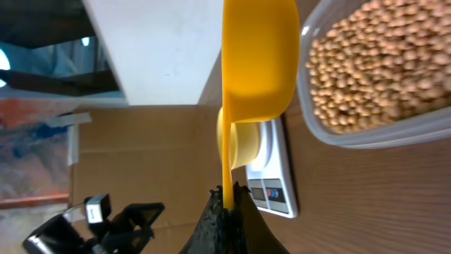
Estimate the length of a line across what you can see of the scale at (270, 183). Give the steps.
Real size ≈ 15.2 cm
Edge pixels: (260, 127), (276, 213)
Size in pixels = √((276 − 260)² + (213 − 127)²) = 87 px
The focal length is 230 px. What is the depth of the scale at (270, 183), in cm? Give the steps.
Distance = focal length × real size / size in pixels = 230 × 15.2 / 87 = 40.2 cm
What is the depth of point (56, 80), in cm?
107.9
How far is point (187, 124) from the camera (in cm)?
123.4
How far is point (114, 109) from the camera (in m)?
1.155
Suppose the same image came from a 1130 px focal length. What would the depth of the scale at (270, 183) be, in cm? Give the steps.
Distance = focal length × real size / size in pixels = 1130 × 15.2 / 87 = 197.4 cm
